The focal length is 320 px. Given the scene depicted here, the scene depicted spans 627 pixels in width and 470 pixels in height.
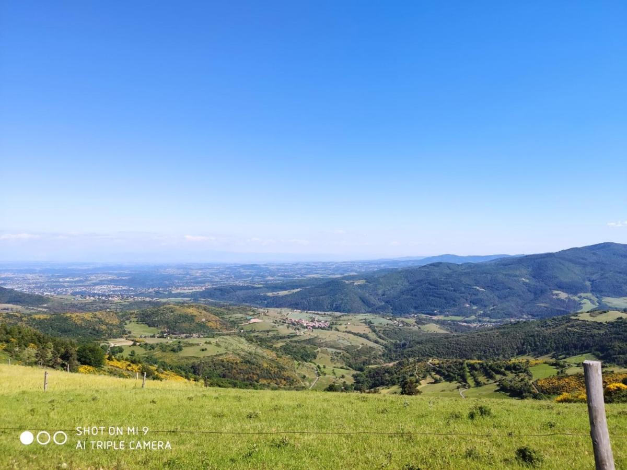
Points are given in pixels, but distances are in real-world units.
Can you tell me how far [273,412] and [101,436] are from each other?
8.07 meters

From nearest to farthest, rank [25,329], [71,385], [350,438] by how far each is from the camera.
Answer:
[350,438] → [71,385] → [25,329]

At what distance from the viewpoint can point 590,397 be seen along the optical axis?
6.61 meters

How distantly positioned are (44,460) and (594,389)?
14.7 metres

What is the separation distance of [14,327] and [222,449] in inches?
3372

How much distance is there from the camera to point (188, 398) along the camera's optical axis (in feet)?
68.9

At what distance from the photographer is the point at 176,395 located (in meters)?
22.6

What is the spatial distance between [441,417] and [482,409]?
2767mm

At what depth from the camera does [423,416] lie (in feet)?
54.0

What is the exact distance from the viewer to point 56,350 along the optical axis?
174 ft

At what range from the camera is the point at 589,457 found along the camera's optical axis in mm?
9875

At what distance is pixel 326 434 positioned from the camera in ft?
41.5

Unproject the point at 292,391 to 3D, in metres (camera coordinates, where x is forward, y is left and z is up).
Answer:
(28.98, 1.89, -14.39)

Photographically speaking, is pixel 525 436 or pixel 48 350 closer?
pixel 525 436

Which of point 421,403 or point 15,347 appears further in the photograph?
point 15,347

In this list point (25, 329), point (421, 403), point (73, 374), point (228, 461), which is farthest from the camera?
point (25, 329)

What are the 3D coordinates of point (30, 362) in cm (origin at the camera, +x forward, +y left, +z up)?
(4619, 4133, -1858)

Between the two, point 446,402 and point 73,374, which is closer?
point 446,402

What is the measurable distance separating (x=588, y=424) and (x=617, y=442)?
2.97m

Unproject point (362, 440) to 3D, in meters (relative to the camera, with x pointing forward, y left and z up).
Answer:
(12.05, -1.86, -7.83)

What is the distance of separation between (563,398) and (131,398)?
32317 mm

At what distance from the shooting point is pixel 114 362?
61.5m

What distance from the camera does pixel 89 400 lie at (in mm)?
18797
